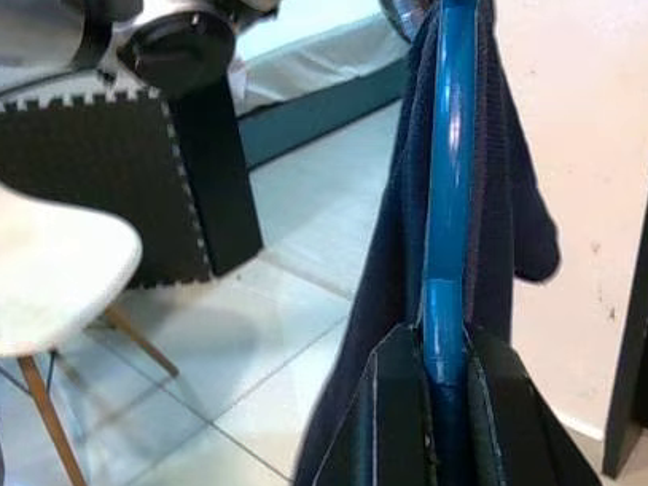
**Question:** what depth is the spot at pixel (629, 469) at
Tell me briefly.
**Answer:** The spot at pixel (629, 469) lies at roughly 93.6 centimeters from the camera.

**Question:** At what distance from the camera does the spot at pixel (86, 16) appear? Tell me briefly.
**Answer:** Seen from the camera, the spot at pixel (86, 16) lies at a depth of 33.3 centimeters.

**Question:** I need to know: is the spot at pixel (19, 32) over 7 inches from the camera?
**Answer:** Yes

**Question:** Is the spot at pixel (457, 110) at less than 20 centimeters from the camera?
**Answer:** Yes

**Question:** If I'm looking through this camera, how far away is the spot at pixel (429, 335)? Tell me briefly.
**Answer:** The spot at pixel (429, 335) sits 9.0 centimeters from the camera.

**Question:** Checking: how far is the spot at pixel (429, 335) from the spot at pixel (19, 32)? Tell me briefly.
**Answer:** Going straight from the spot at pixel (429, 335) to the spot at pixel (19, 32) covers 29.6 centimeters.

